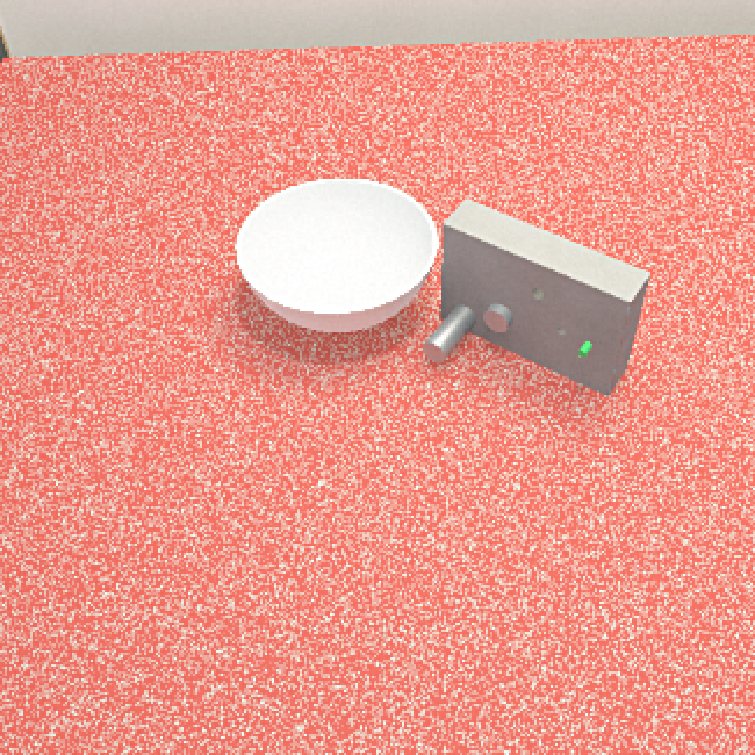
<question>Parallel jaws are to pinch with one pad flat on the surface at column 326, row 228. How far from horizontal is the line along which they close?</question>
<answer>38 deg</answer>
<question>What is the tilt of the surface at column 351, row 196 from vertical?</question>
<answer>17 deg</answer>
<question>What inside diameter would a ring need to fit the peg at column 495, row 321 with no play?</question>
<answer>2 centimeters</answer>
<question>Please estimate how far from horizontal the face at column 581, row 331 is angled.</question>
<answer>90 deg</answer>
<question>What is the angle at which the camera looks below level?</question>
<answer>50 deg</answer>
